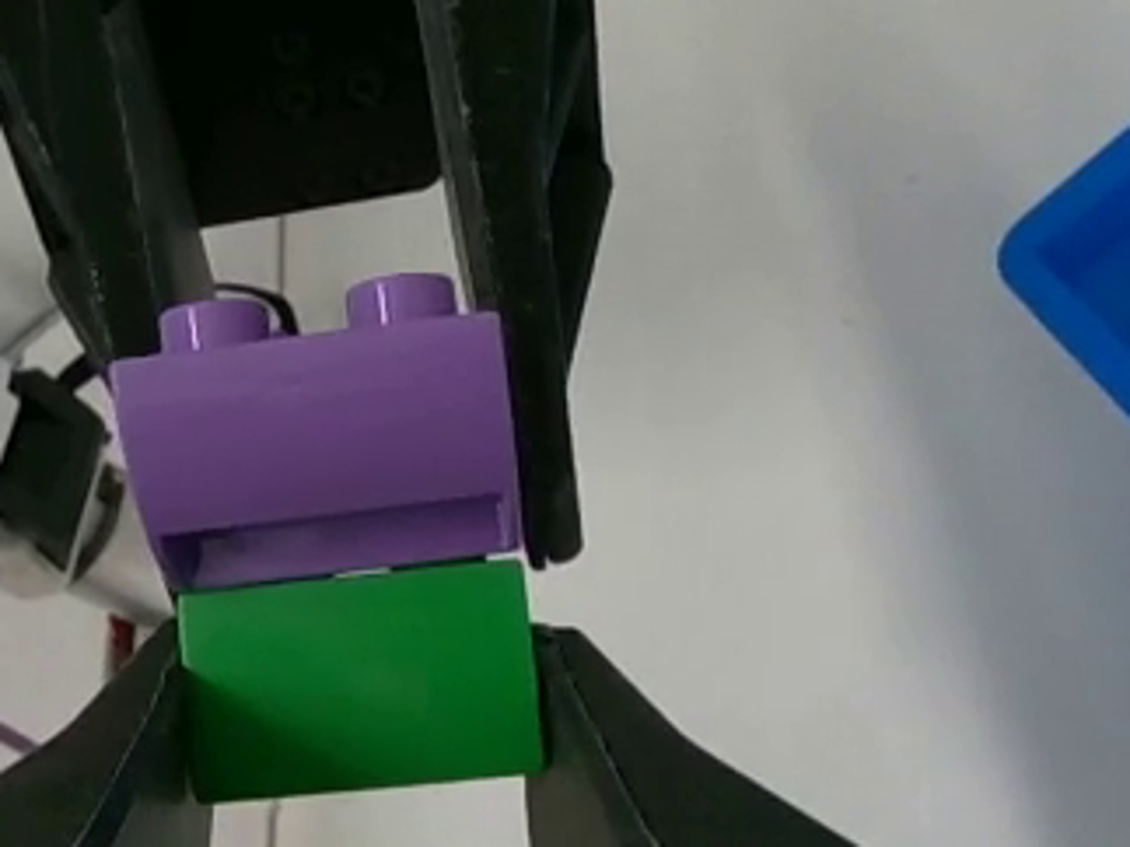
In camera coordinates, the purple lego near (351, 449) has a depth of 11.4 cm.
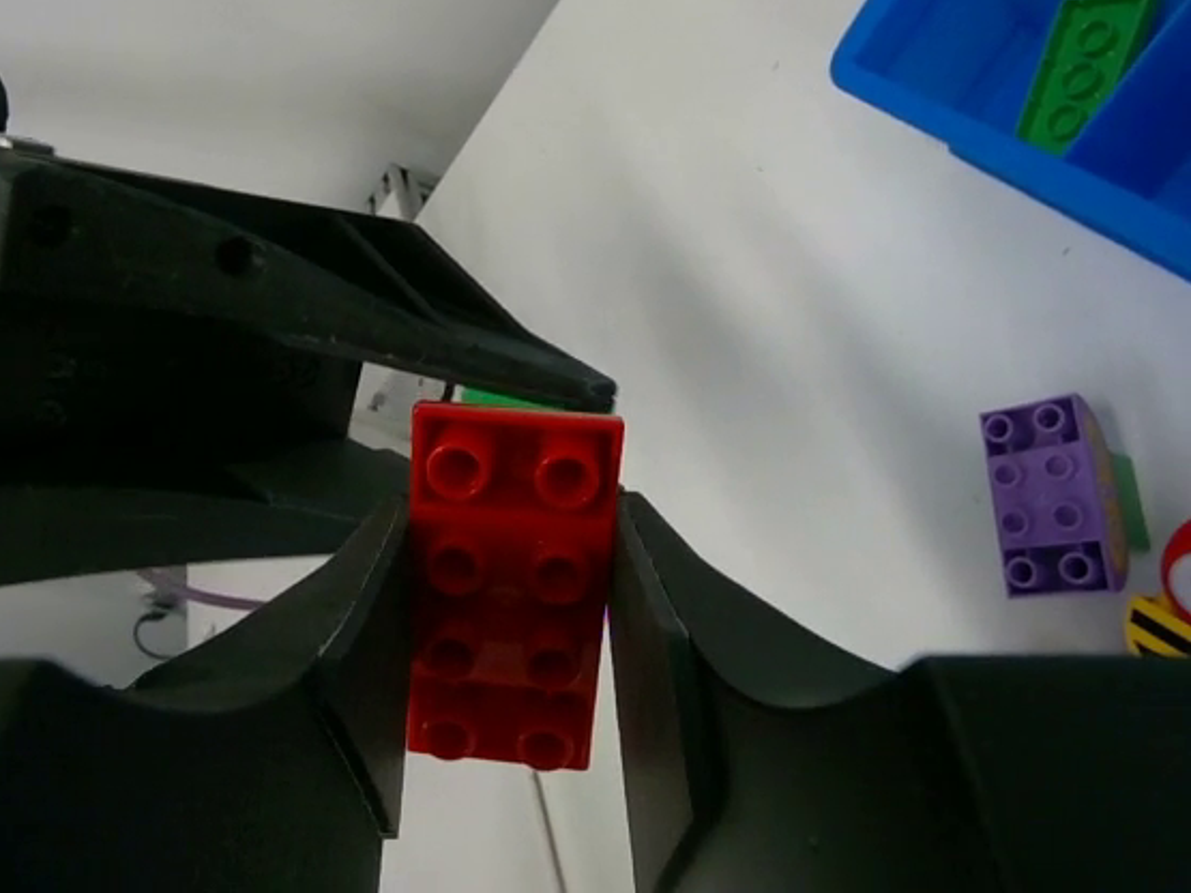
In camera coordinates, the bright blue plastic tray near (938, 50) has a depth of 32.5 cm.
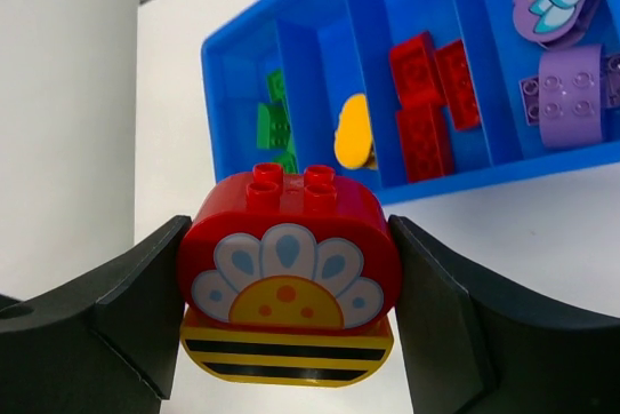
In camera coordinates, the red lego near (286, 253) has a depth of 11.8 cm.
